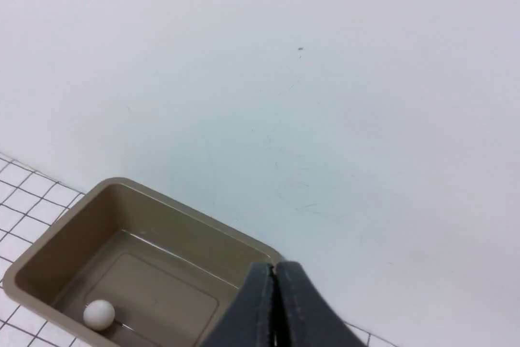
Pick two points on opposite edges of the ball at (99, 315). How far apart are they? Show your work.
Actual size ~ 4.2 cm
Opposite edges: (83, 315), (114, 315)
Size in the image = 114 - 83 = 31 px
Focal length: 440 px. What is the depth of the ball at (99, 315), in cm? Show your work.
Depth = focal length * actual size / size in the image = 440 * 4.2 / 31 = 59.6 cm
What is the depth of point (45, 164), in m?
0.792
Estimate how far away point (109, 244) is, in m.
0.732
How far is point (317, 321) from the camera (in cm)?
8.4
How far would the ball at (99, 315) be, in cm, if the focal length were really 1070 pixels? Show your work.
Depth = focal length * actual size / size in the image = 1070 * 4.2 / 31 = 145.0 cm
